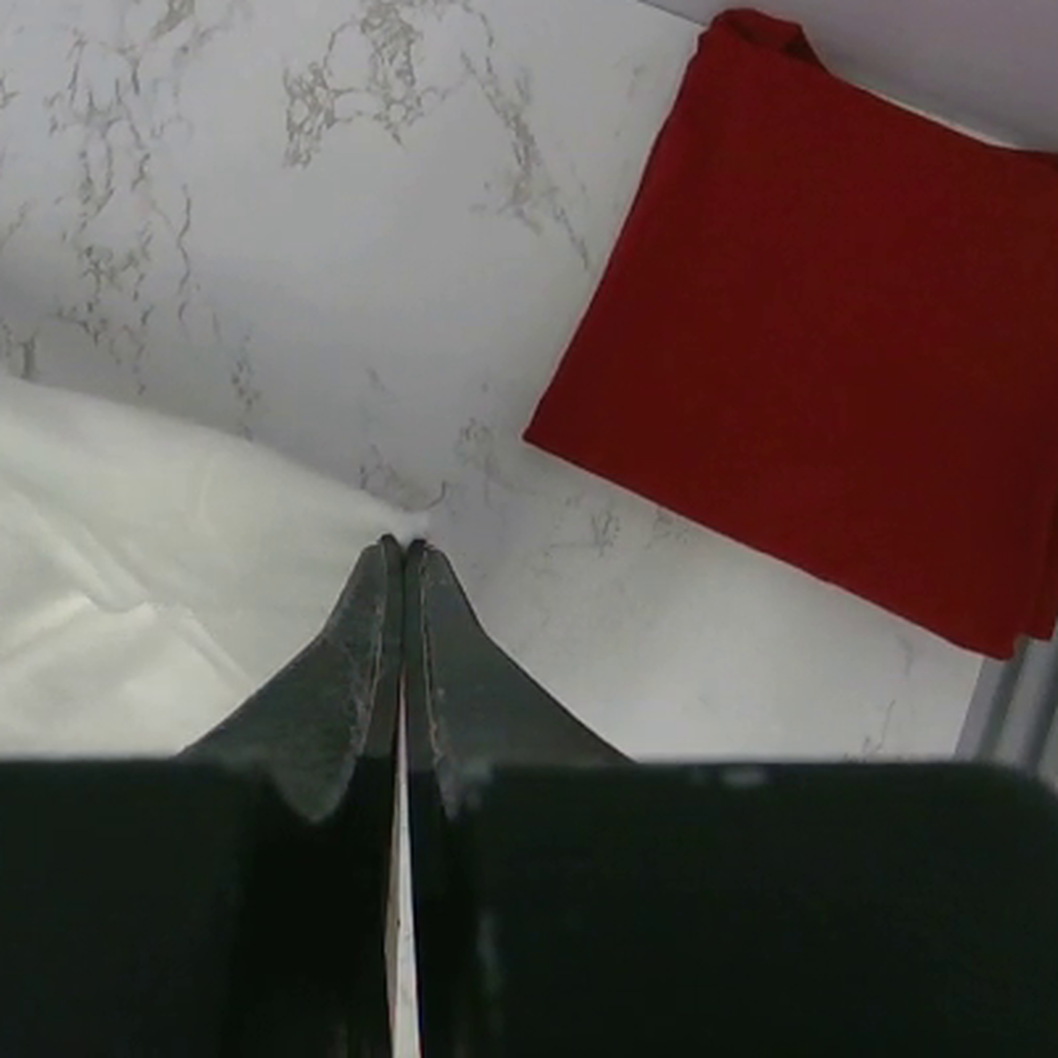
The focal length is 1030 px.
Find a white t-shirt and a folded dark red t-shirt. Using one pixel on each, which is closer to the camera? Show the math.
White t-shirt: at (109, 559), depth: about 32.2 cm
Folded dark red t-shirt: at (846, 348), depth: about 43.5 cm
Depths: 32.2 < 43.5
Closer to the camera: white t-shirt
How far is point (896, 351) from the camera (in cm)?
43.3
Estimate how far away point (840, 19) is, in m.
0.444
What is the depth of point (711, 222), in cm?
44.4
